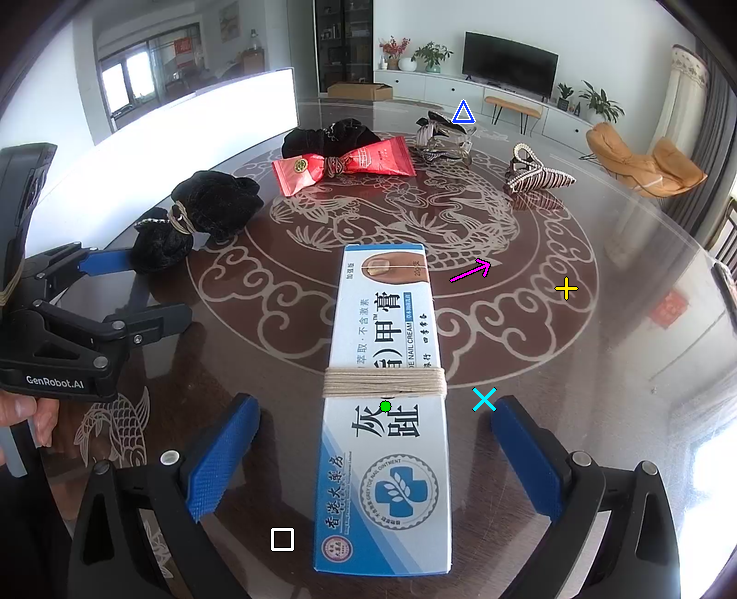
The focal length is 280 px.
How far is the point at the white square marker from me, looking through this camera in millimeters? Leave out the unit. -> 81
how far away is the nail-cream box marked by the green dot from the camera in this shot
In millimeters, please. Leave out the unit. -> 91
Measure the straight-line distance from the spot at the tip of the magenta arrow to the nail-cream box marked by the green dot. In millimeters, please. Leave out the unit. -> 121
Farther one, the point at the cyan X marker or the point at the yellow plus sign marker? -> point at the yellow plus sign marker
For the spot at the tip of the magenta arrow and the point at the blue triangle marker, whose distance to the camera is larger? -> point at the blue triangle marker
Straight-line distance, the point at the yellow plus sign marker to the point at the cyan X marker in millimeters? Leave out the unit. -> 105
